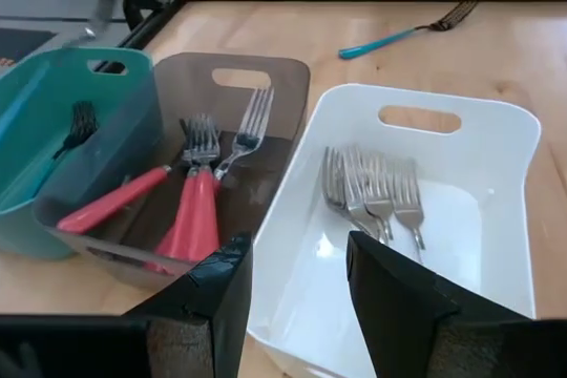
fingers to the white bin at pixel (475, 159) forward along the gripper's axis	5.9 inches
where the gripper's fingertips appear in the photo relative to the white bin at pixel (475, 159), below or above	below
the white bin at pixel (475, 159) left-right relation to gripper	right
